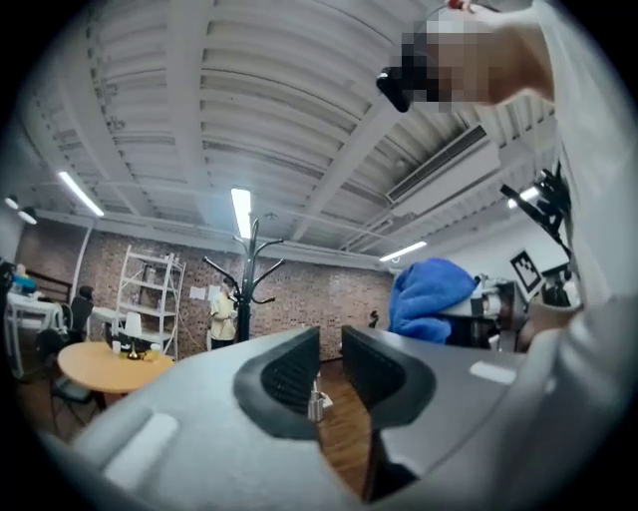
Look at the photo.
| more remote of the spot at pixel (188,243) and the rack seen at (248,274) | the spot at pixel (188,243) |
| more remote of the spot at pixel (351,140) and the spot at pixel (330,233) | the spot at pixel (330,233) |
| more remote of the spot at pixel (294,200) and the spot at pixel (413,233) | the spot at pixel (413,233) |
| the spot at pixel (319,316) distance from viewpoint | 309 centimetres |
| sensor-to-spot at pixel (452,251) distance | 268 centimetres |
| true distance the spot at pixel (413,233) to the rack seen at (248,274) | 354 centimetres |
